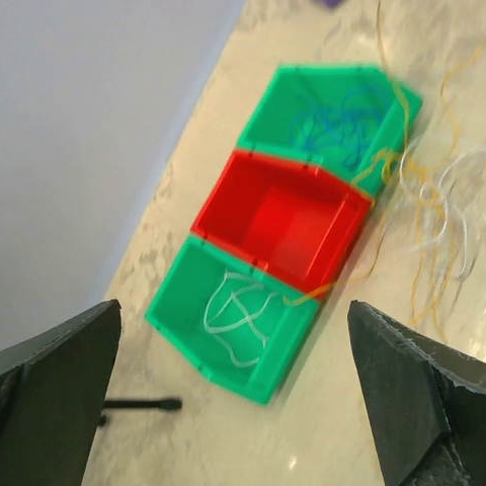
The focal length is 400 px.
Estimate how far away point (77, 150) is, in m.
0.654
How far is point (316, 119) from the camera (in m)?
0.530
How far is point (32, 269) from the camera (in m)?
0.647
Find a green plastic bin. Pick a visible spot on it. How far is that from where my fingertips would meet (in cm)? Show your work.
Where the fingertips would meet: at (232, 311), depth ~ 14.8 cm
Green plastic bin: at (192, 280), depth ~ 50.3 cm
Ahead = object depth - fingertip depth = 50.3 - 14.8 = 35.5 cm
Right of the fingertips ~ -7.0 cm
Down from the fingertips ~ 2.0 cm
Total distance = sqrt(ahead**2 + right**2 + down**2) = sqrt(35.5**2 + (-7.0)**2 + 2.0**2) = 36.2 cm
